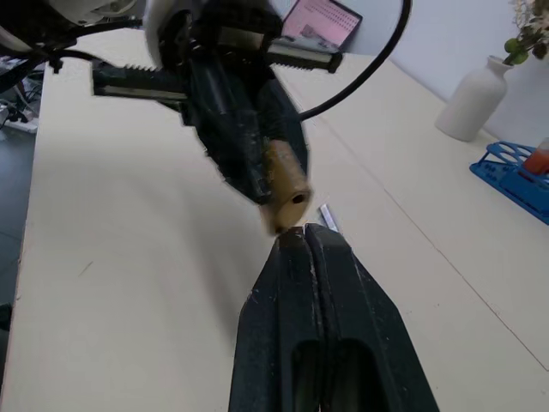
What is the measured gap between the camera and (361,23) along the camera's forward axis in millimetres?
870

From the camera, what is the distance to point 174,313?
0.804ft

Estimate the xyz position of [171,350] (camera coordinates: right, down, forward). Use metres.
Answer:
(-0.066, 0.097, 0.225)

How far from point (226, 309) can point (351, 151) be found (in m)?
0.297

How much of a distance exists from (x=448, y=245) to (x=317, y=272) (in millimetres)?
360

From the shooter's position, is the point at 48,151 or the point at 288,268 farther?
the point at 48,151

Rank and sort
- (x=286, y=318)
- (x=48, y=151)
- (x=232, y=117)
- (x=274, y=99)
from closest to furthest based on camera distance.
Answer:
(x=286, y=318)
(x=232, y=117)
(x=274, y=99)
(x=48, y=151)

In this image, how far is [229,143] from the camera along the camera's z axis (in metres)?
0.109

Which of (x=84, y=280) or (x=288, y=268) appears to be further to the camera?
(x=84, y=280)

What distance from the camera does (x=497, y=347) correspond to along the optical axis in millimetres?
293

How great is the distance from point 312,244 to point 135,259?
227mm

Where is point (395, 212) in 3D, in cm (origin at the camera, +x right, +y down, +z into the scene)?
(14.6, 0.8, 39.4)

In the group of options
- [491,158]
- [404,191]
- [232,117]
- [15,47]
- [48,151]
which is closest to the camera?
[232,117]

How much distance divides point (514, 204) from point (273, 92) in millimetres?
510

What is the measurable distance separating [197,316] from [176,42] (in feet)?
0.598

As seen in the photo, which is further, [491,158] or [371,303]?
[491,158]

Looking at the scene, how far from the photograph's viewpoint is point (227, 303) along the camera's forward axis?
26.1 centimetres

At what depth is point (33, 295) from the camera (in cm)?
23.3

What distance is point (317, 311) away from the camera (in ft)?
0.208

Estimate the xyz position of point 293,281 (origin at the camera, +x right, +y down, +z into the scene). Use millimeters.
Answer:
(5, 15, 68)

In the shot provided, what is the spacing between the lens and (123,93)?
0.145 m

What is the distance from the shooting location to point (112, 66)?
0.142 m
